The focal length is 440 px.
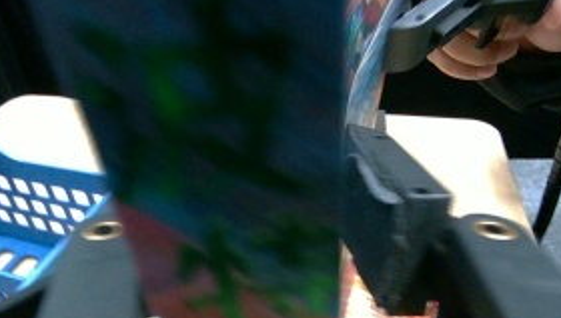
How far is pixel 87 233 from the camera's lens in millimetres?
77

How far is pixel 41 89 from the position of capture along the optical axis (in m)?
1.44

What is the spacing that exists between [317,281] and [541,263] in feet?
0.12

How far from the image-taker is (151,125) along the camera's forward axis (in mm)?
50

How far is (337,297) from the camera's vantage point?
0.07 meters

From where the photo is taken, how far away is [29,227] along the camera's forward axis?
31.6cm

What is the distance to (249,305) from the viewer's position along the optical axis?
63 millimetres

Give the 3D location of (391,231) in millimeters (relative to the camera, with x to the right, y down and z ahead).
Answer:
(19, 13, 78)

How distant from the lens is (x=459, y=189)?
379 millimetres

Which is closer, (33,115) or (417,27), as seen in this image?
(417,27)

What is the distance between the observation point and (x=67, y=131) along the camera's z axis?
1.610ft

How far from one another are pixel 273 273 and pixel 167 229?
18 millimetres

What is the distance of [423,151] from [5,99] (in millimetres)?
1386

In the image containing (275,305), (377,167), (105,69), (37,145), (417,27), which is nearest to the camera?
(105,69)

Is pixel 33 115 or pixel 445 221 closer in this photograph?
pixel 445 221

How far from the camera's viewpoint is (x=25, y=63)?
4.537 feet

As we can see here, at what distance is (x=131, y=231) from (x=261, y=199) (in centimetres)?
1.8

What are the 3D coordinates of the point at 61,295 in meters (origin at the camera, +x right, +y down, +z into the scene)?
(-0.032, 0.020, 0.060)

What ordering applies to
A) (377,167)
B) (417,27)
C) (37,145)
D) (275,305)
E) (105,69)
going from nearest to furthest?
(105,69) → (275,305) → (377,167) → (417,27) → (37,145)

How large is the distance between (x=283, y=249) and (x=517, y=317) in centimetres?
3.2

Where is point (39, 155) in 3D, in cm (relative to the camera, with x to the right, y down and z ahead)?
(-26.2, -0.4, 44.9)

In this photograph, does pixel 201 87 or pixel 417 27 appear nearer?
pixel 201 87

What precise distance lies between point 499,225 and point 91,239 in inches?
2.91
